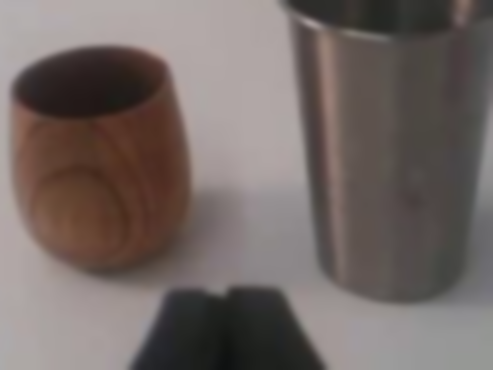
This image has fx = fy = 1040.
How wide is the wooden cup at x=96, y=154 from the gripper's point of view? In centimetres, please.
about 6.9 centimeters

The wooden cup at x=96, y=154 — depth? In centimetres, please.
about 38.1 centimeters

